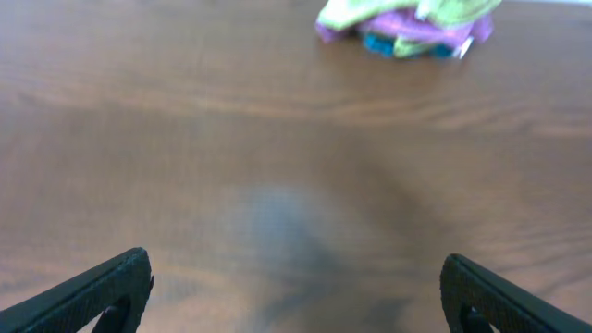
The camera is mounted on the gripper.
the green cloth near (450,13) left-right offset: right 17.9 cm
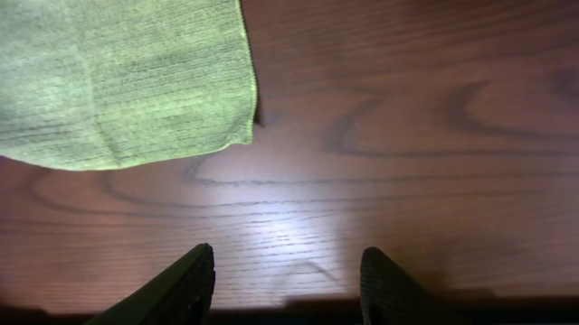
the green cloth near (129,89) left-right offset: left 14.2 cm
